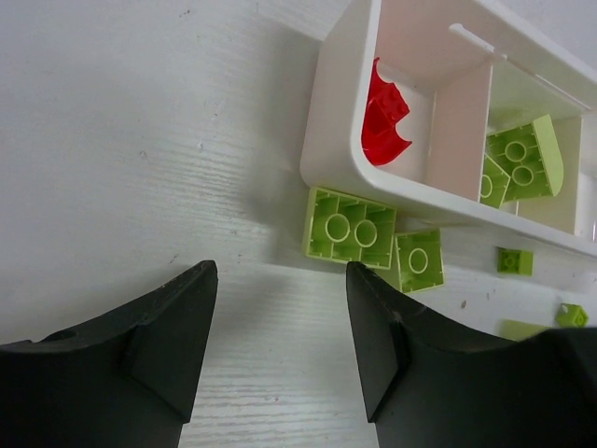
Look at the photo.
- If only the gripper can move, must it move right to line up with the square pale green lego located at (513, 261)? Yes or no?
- Yes
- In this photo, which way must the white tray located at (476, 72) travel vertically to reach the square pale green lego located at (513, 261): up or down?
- Down
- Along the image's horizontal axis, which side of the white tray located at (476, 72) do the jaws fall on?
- Left
